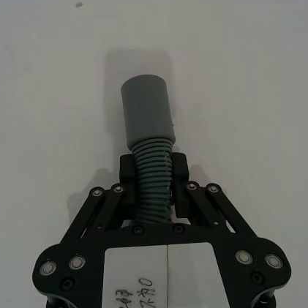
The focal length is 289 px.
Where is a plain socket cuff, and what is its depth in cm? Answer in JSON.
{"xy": [146, 111], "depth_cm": 17.5}
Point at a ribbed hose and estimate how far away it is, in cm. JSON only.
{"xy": [154, 175], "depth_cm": 16.4}
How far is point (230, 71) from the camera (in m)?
0.214
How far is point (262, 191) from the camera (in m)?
0.173
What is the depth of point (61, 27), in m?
0.246
